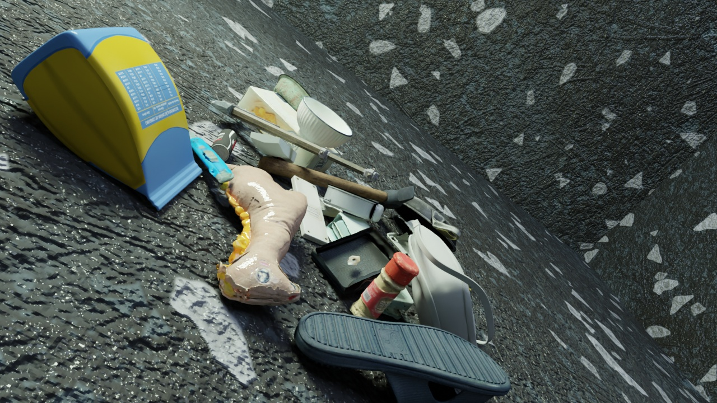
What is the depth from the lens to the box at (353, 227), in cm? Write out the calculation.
Edge pixels: (336, 215), (408, 308)
Physical size across the view ≈ 18.9 cm
Apparent size = √((408 - 336)² + (308 - 215)²) = 118 px
Focal length ≈ 510 px
Distance from the camera = focal length · physical size / apparent size = 510 · 18.9 / 118 = 81.7 cm
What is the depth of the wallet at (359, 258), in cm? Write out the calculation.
Edge pixels: (331, 283), (385, 238)
Physical size across the view ≈ 10.5 cm
Apparent size = √((385 - 331)² + (283 - 238)²) = 70 px
Distance from the camera = focal length · physical size / apparent size = 510 · 10.5 / 70 = 76.5 cm
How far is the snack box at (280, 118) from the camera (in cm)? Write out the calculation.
Edge pixels: (242, 96), (307, 163)
Physical size across the view ≈ 19.3 cm
Apparent size = √((307 - 242)² + (163 - 96)²) = 93 px
Distance from the camera = focal length · physical size / apparent size = 510 · 19.3 / 93 = 105.8 cm
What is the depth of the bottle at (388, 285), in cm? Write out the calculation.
Edge pixels: (410, 257), (362, 317)
Physical size across the view ≈ 10.4 cm
Apparent size = √((410 - 362)² + (317 - 257)²) = 77 px
Distance from the camera = focal length · physical size / apparent size = 510 · 10.4 / 77 = 68.9 cm
